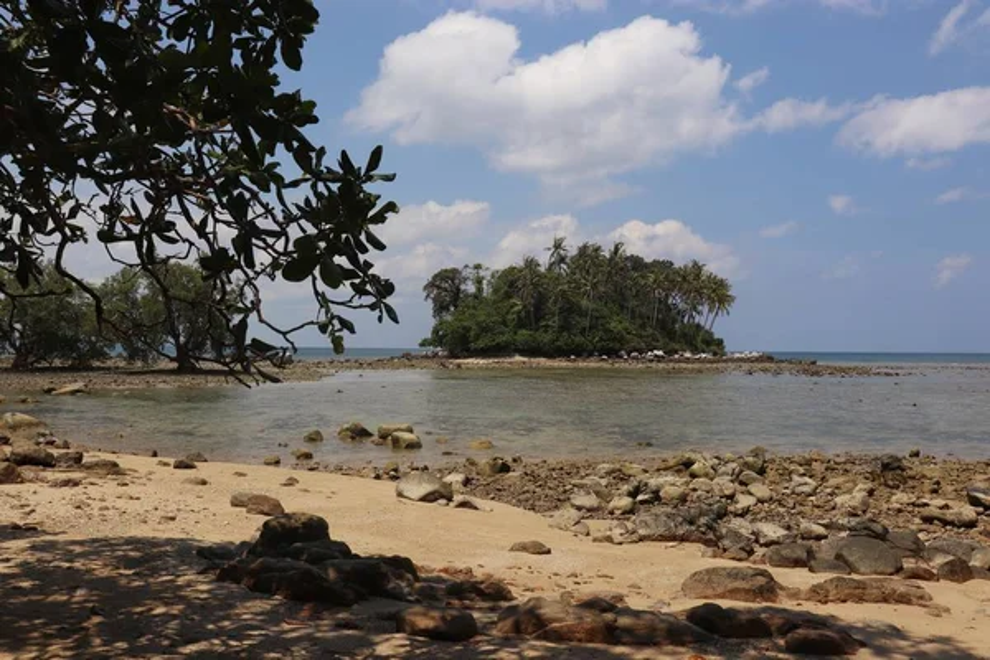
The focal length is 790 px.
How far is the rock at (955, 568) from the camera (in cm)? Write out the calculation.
Endpoints: (936, 571), (973, 571)
True span ≈ 38.3 cm
Span in pixels = 973 − 936 = 37 px
Depth = focal length × true span / span in pixels = 790 × 38.3 / 37 = 817.8 cm
